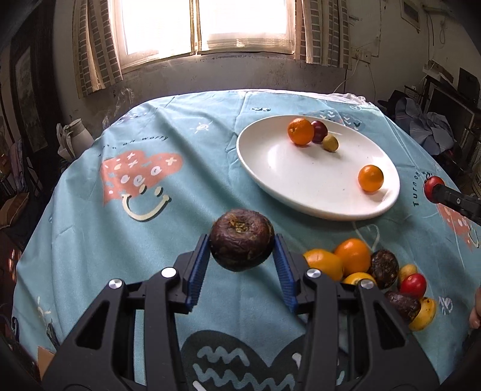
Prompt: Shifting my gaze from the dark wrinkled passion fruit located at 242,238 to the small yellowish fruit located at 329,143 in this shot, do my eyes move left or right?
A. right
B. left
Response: A. right

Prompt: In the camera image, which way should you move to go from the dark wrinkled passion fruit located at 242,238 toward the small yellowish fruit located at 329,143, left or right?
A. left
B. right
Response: B. right

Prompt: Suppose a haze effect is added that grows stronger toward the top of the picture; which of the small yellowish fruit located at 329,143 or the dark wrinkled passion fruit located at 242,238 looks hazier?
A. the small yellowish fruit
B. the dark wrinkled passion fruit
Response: A. the small yellowish fruit

